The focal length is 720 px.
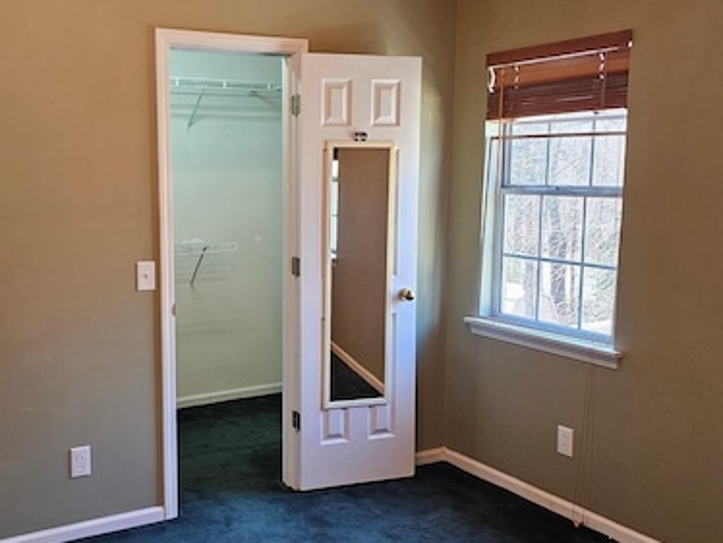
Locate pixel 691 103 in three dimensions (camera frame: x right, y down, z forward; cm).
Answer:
(118, -62, 281)

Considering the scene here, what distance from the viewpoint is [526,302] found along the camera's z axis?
3.56 meters

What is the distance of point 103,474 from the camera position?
2910 mm

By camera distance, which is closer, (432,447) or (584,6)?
(584,6)

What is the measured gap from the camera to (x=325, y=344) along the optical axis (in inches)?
133

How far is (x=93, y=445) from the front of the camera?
113 inches

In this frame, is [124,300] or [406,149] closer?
[124,300]

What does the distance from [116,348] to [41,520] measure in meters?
0.74

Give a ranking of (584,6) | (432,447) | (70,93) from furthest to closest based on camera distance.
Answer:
(432,447) → (584,6) → (70,93)

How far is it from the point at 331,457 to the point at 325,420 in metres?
0.18

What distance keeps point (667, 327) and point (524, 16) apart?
1.48m

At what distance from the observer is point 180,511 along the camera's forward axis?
10.4 feet

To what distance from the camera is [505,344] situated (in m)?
3.55

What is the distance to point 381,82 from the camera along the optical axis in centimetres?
332

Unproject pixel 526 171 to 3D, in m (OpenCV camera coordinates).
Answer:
(0.75, -0.47, 3.48)

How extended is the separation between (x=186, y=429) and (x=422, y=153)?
6.82 feet

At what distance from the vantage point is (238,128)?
14.8 feet

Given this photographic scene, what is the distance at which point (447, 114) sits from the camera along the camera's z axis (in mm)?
3694

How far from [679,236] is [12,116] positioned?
253cm

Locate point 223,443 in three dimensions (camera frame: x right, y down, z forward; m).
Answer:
(-0.77, 0.96, 3.98)

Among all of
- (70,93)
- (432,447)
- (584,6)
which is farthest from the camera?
(432,447)

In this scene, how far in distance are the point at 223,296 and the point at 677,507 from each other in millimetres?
2770

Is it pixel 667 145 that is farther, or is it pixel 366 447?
pixel 366 447
